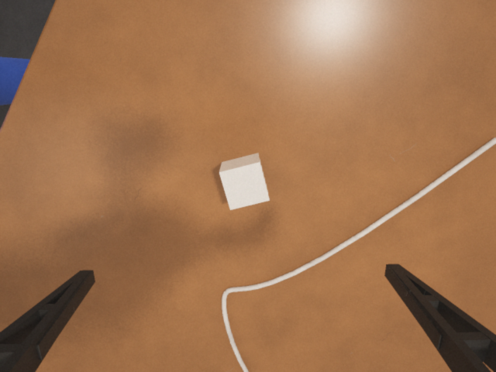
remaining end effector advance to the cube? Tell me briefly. The cube: 10.9 cm.
